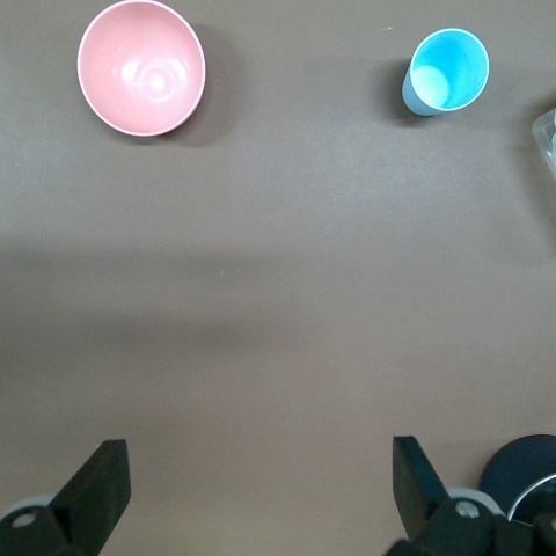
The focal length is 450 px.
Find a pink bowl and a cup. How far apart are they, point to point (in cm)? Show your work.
Pink bowl: at (141, 57), depth ≈ 49.2 cm
Cup: at (447, 72), depth ≈ 48.9 cm
Offset across the image ≈ 33.7 cm
Depth offset = 49.2 - 48.9 = 0.3 cm
Straight-line distance = √(offset across the image² + depth offset²) = √(33.7² + 0.3²) = 33.7 cm
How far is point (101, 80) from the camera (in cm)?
47.9
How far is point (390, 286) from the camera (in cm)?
54.8
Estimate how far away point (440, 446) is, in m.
0.584
